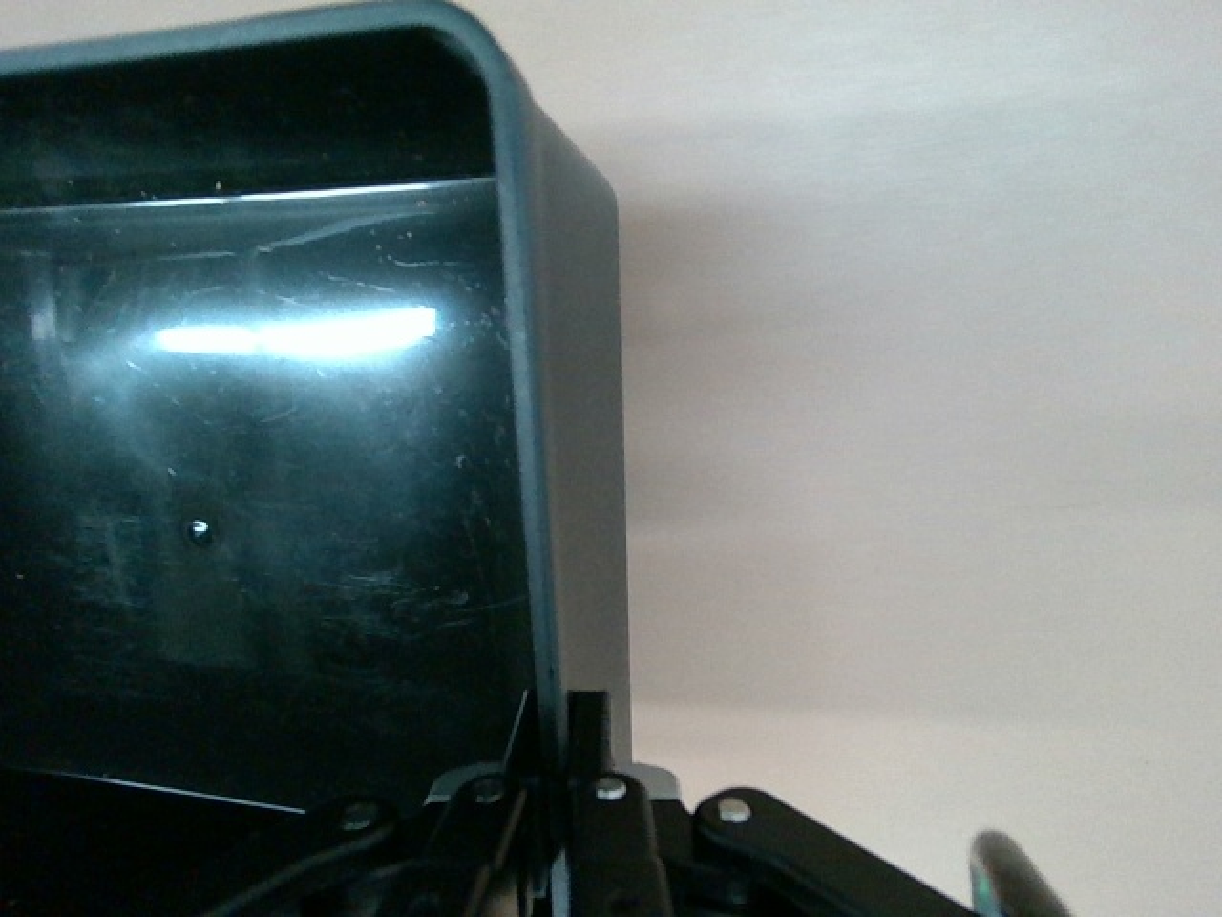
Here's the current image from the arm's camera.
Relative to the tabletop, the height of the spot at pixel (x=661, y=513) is 0 centimeters.
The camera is 30 centimeters above the tabletop.
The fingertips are 17 centimeters off the tabletop.
